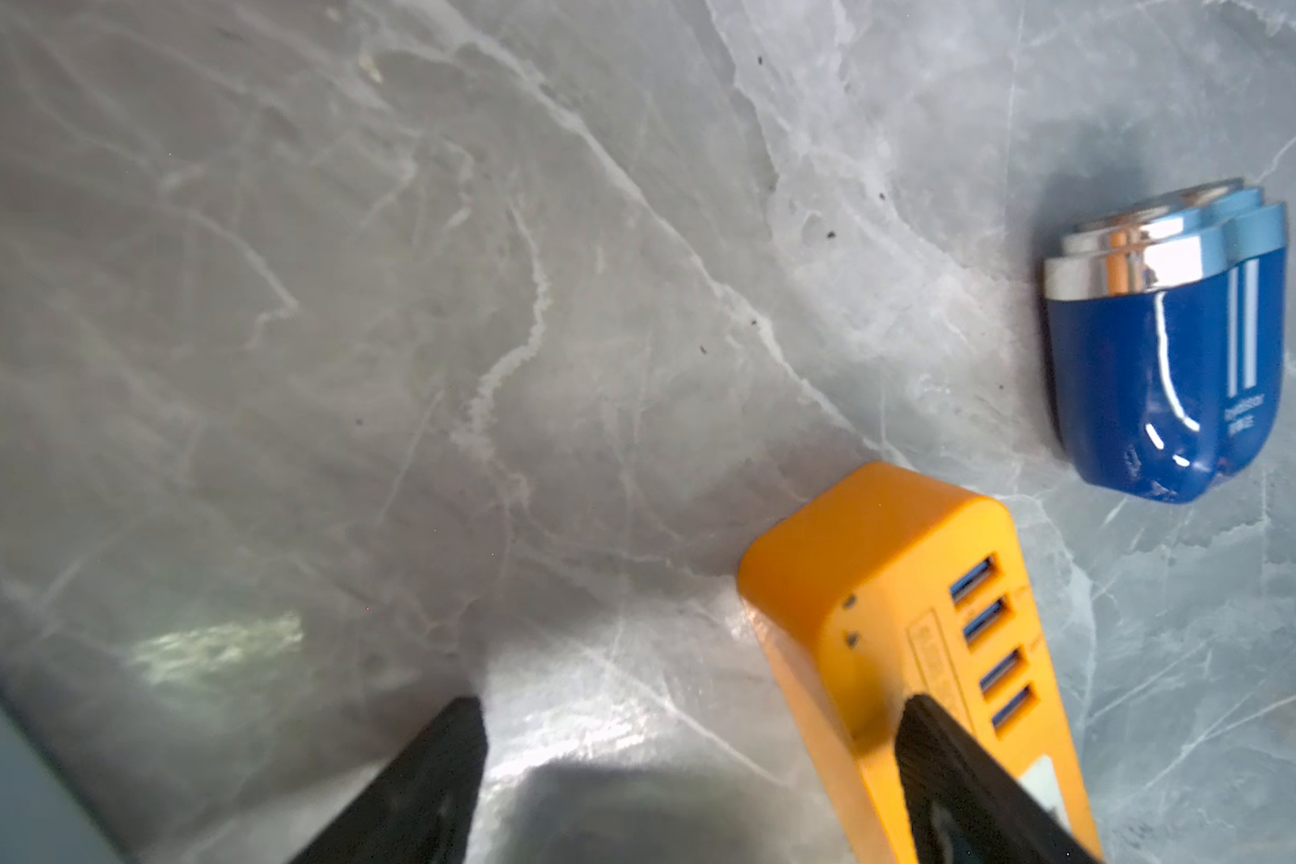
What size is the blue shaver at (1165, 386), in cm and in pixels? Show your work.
Actual size ≈ 6.7 cm
Edge pixels: (1165, 197), (1165, 500)
Size in the image = 500 − 197 = 303 px
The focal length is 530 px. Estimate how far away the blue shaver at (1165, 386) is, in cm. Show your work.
Distance = focal length × actual size ÷ size in the image = 530 × 6.7 ÷ 303 = 11.7 cm
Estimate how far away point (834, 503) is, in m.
0.118
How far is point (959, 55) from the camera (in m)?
0.125
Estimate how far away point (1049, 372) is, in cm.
14.8
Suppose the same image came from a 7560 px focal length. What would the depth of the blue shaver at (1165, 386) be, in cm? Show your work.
Distance = focal length × actual size ÷ size in the image = 7560 × 6.7 ÷ 303 = 167.2 cm
